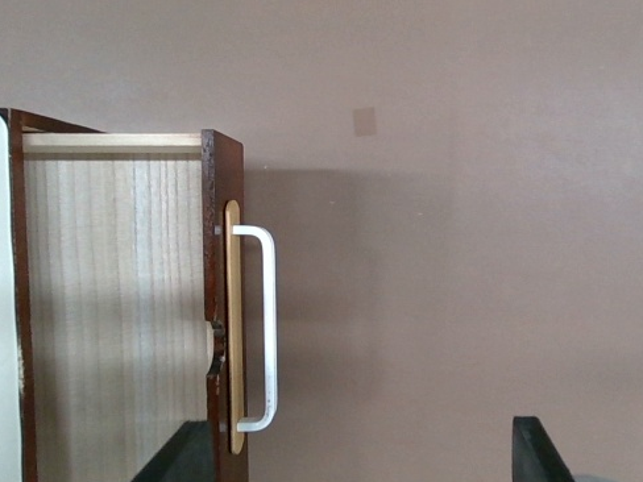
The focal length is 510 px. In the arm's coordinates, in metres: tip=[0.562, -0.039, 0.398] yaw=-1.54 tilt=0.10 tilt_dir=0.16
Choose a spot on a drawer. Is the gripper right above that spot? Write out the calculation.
Drawer: pixel (116, 311)
Where the gripper would land: (388, 262)
Error right in the picture ≈ -0.220 m
Error up in the picture ≈ -0.021 m
Picture right, in the arm's axes = (cos(yaw), sin(yaw)) = (cos(-1.54), sin(-1.54)) = (0.031, -1.000)
Picture up, in the arm's axes = (-sin(yaw), cos(yaw)) = (1.000, 0.031)
Move = error right × picture right + error up × picture up = -0.220 × (0.031, -1.000) + (-0.021) × (1.000, 0.031) = (-0.028, 0.219) m
Goal = tip + move = (0.562, -0.039) + (-0.028, 0.219) = (0.534, 0.180) m
Distance to move = √((-0.028)² + 0.219²) = 0.221 m
Lined up (within 0.02 m)? 0.221 ≥ 0.02, so no
